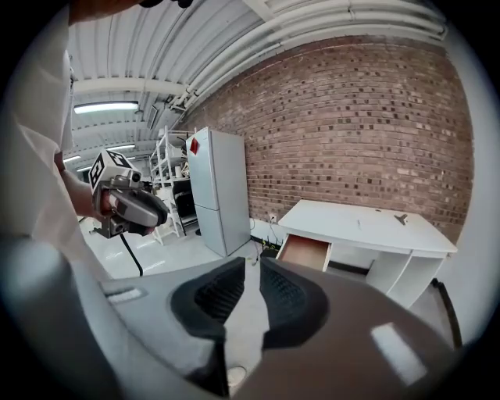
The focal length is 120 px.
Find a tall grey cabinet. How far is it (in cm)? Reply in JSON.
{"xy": [219, 187], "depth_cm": 123.1}
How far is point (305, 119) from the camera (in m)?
0.987
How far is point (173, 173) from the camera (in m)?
2.741
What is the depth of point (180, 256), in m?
1.455
